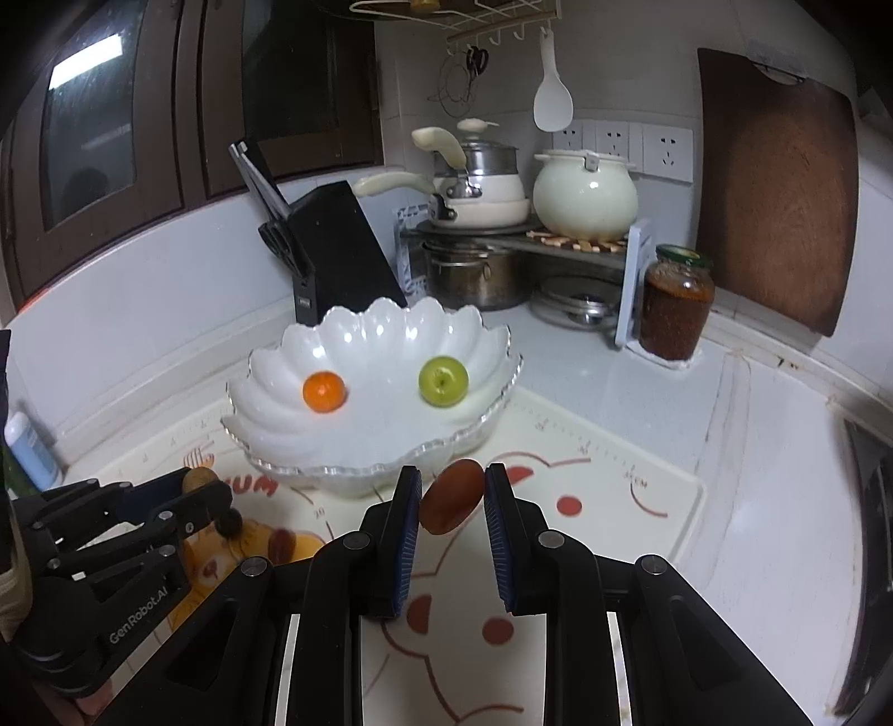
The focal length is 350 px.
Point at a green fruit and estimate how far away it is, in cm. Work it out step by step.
Location: (441, 376)
Edges: (418, 381), (468, 381)
Size in the image = 468 - 418 = 50 px
Real size ≈ 4.8 cm
Depth = focal length * real size / size in the image = 350 * 4.8 / 50 = 33.6 cm
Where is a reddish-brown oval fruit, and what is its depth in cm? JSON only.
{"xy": [454, 495], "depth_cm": 11.3}
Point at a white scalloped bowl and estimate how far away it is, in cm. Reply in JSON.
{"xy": [351, 449], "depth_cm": 30.4}
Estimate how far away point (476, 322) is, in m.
0.379
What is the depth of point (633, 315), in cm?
41.4
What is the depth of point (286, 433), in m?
0.315
